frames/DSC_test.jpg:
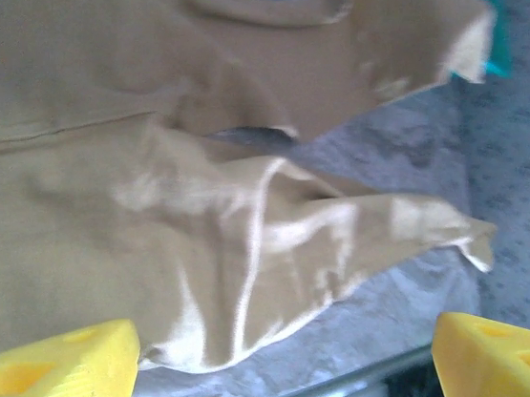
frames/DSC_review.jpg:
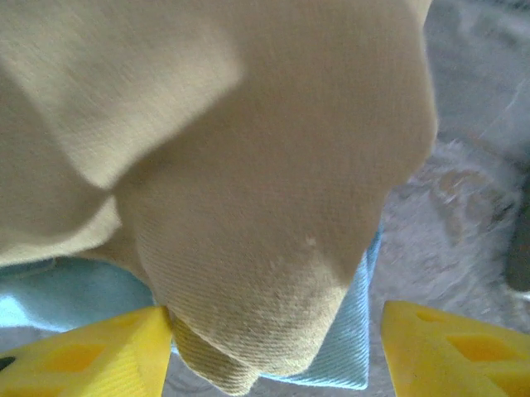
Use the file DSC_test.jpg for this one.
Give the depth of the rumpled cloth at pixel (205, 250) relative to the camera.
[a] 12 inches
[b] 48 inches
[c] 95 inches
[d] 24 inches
a
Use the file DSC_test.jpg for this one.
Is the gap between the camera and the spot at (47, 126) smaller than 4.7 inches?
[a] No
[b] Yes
a
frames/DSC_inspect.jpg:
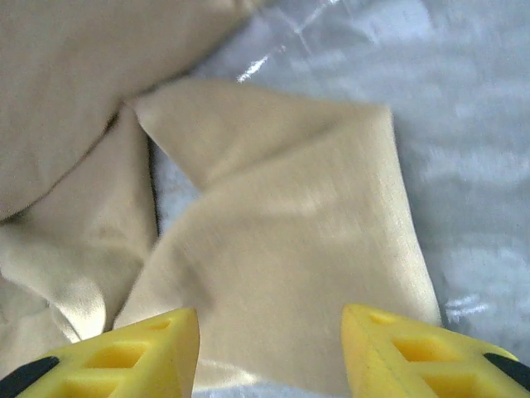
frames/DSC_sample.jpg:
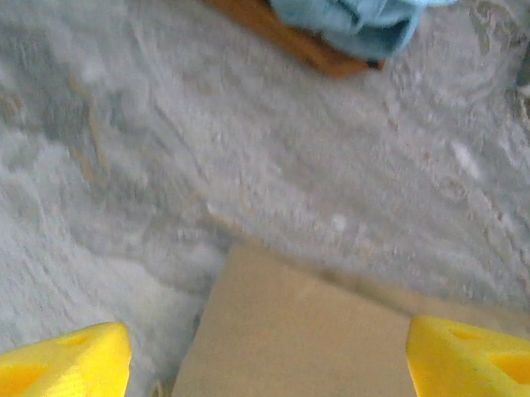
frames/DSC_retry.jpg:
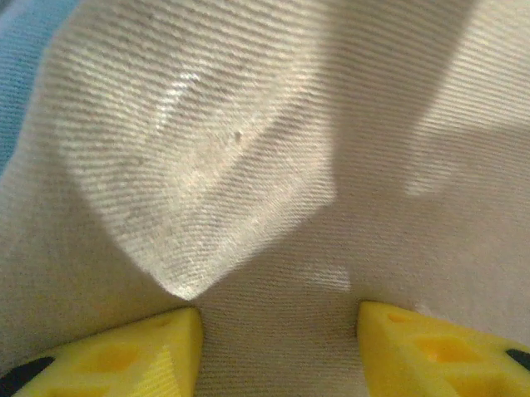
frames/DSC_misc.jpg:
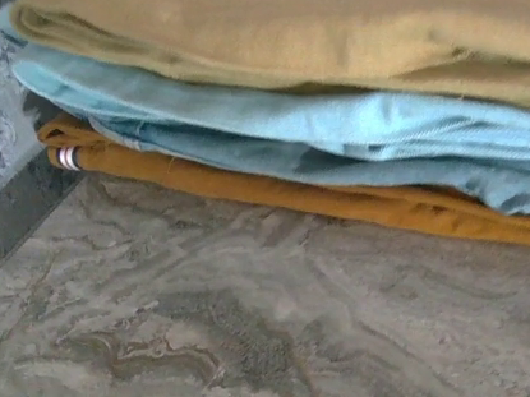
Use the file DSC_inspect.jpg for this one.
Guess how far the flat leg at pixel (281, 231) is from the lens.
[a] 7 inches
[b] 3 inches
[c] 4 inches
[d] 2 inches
a
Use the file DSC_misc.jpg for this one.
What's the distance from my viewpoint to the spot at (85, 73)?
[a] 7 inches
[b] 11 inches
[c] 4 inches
b
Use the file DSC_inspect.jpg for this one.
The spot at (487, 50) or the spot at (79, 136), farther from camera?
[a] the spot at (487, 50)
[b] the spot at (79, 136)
b
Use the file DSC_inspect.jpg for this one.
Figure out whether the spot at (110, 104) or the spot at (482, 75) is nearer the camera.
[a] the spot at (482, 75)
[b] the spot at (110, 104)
a
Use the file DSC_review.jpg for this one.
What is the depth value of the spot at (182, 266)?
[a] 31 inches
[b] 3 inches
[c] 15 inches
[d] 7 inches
b
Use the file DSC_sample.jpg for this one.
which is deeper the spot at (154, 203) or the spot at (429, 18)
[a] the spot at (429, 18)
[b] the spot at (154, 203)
a
